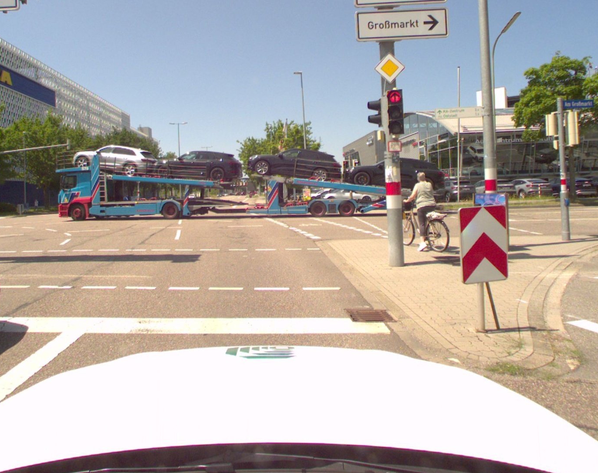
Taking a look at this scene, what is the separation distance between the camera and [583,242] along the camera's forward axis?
35.4ft

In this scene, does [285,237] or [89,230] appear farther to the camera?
[89,230]

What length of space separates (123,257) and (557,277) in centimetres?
823

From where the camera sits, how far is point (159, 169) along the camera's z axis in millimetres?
21559

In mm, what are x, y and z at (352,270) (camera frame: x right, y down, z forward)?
(895, 581, 7876)

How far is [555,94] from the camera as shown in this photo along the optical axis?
2162 centimetres

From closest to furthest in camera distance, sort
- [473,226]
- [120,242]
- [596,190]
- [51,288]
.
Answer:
1. [473,226]
2. [51,288]
3. [120,242]
4. [596,190]

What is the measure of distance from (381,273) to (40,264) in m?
6.76

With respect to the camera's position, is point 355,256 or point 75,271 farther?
point 355,256

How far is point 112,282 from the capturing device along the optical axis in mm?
6736

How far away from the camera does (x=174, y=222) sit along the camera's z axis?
19180 mm

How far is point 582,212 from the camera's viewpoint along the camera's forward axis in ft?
63.3

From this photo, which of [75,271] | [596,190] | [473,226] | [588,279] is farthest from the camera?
[596,190]

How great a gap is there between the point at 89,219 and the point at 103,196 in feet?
5.17

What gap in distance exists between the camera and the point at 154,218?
75.8 ft

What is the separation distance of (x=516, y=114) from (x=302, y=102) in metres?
14.3

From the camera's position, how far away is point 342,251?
9.99 meters

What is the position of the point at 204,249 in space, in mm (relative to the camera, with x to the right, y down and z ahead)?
(-2417, 304, 10472)

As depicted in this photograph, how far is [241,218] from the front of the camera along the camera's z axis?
21.4m

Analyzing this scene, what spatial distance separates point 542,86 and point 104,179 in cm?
2365

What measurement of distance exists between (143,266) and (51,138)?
5354 cm

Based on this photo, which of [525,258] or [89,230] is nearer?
[525,258]

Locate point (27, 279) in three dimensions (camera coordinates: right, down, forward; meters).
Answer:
(-4.64, 0.74, 6.85)
